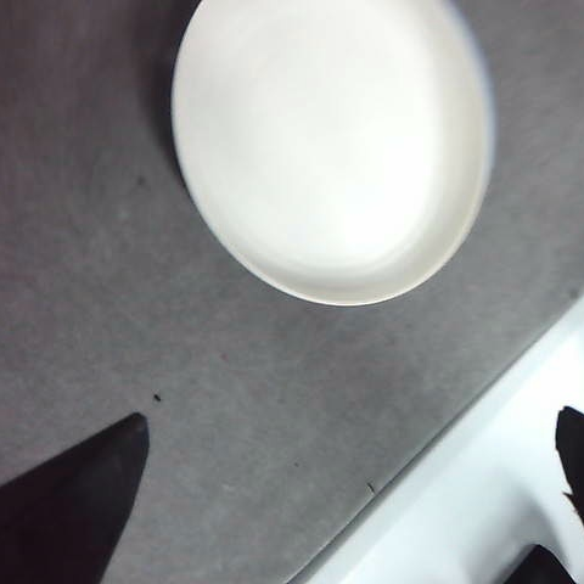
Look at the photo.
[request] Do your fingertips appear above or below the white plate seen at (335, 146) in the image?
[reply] below
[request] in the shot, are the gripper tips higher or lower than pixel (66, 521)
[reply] higher
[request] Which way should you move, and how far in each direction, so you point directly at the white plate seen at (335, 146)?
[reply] 1.3 centimetres to the left; 3.6 centimetres up
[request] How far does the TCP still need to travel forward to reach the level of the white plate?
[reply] 25.2 centimetres
